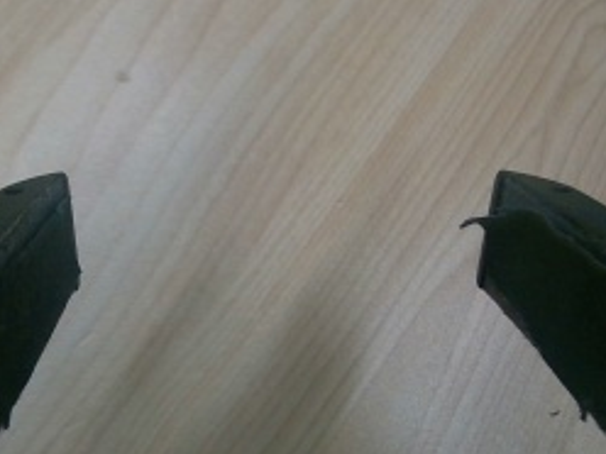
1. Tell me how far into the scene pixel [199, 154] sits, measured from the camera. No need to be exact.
15 cm.
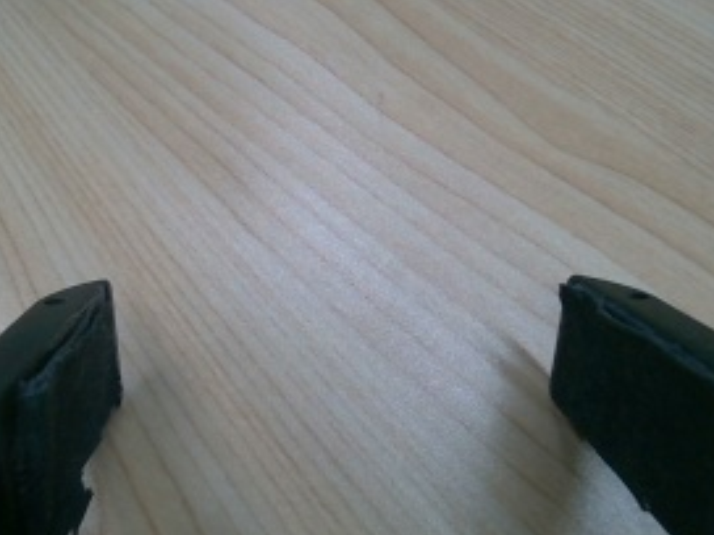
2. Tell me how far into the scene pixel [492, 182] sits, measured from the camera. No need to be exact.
13 cm.
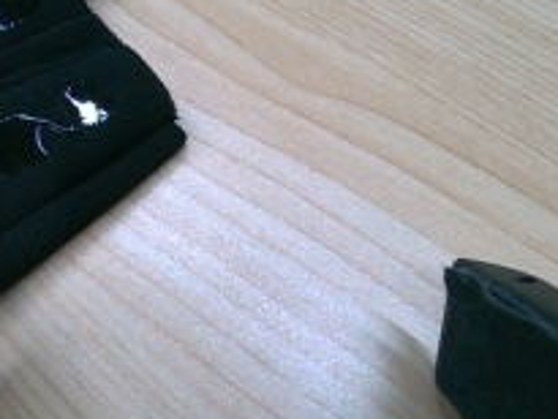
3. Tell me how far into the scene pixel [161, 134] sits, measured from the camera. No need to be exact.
13 cm.
